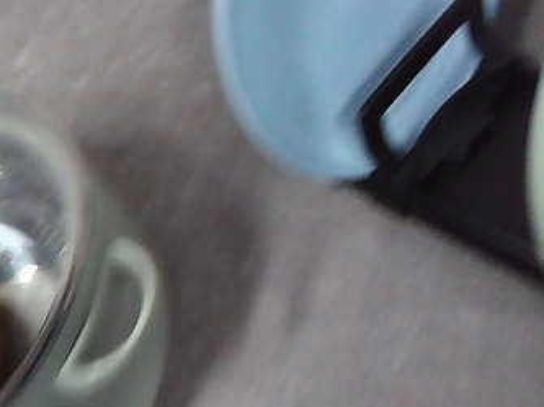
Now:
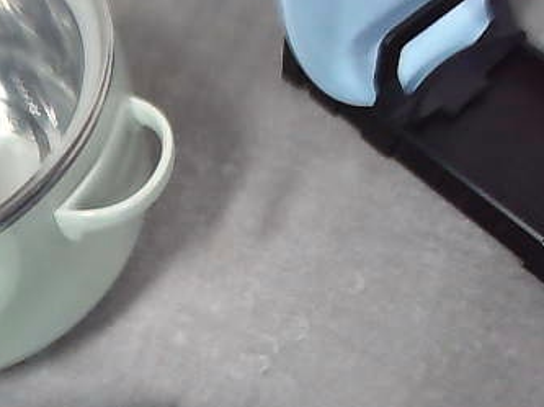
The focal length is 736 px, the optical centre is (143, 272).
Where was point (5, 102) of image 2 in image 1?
[30, 249]
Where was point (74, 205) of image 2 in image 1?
[74, 362]
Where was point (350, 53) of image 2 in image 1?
[338, 128]
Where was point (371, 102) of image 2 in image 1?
[369, 171]
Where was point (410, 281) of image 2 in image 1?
[451, 347]
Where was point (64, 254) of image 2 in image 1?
out of view
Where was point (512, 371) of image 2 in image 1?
out of view
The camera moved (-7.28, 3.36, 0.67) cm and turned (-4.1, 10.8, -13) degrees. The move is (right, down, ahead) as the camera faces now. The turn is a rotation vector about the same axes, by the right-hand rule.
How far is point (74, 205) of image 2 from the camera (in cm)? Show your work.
Match in image 1: (74, 362)
Lens distortion: small
Without the rotation = (74, 362) rotated by (4.1, -10.8, 13) degrees = (-82, 277)
Parallax in x = -82 - 74 = -156 px
Pixels from centre = -82 - 143 = -225 px
Depth = (focal length · move right - pixels from centre · move ahead) / parallax = (736 · (-7.28) - (-225) · 0.67) / (-156) = (-5358.08 - (-150.75)) / (-156) = -5207.33 / (-156) = 33.4 cm
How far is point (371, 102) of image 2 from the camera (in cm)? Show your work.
Match in image 1: (369, 171)
Lens distortion: small
Without the rotation = (369, 171) rotated by (4.1, -10.8, 13) degrees = (248, 159)
Parallax in x = 248 - 371 = -123 px
Pixels from centre = 248 - 143 = 105 px
Depth = (focal length · move right - pixels from centre · move ahead) / parallax = (736 · (-7.28) - 105 · 0.67) / (-123) = (-5358.08 - 70.35) / (-123) = -5428.43 / (-123) = 44.1 cm
